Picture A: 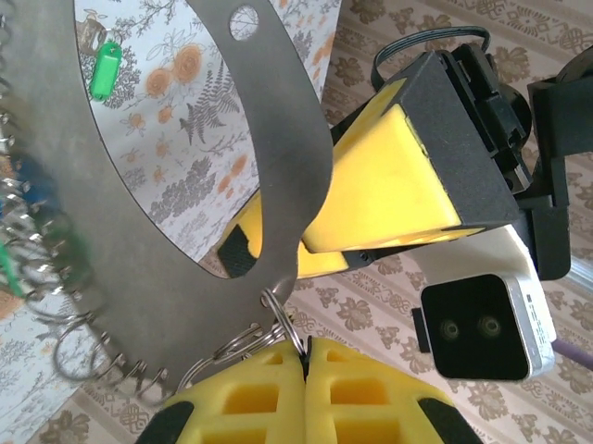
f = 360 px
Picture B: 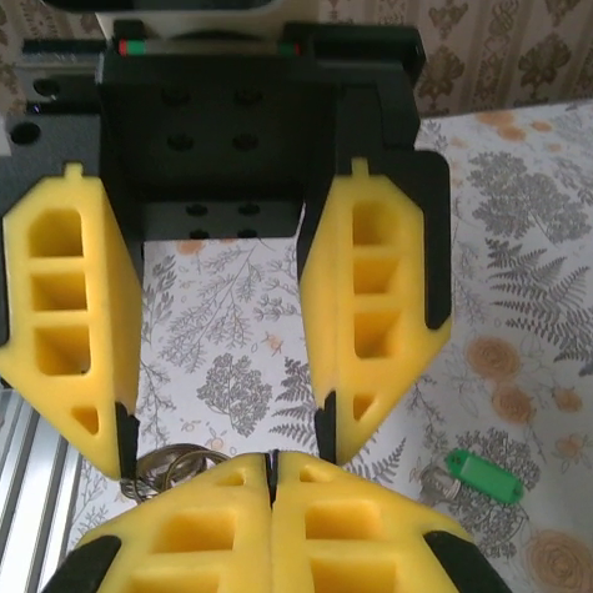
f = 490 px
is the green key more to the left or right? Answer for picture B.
right
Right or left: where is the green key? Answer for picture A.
left
